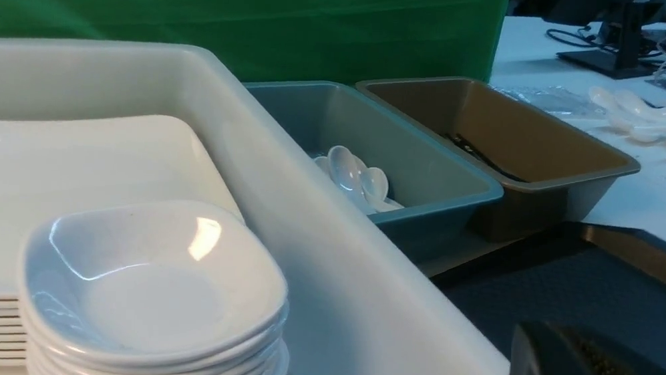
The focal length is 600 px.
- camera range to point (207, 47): 66.0 centimeters
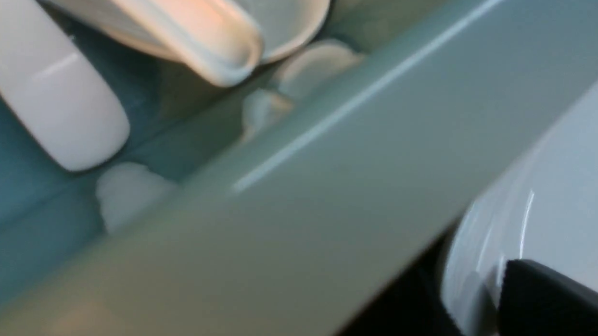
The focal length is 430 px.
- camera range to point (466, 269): 10.6 centimeters
